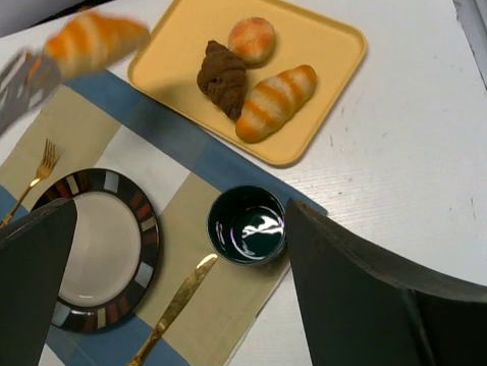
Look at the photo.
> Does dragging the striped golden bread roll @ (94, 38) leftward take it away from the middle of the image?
yes
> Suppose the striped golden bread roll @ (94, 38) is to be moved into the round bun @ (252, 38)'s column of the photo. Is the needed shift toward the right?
yes
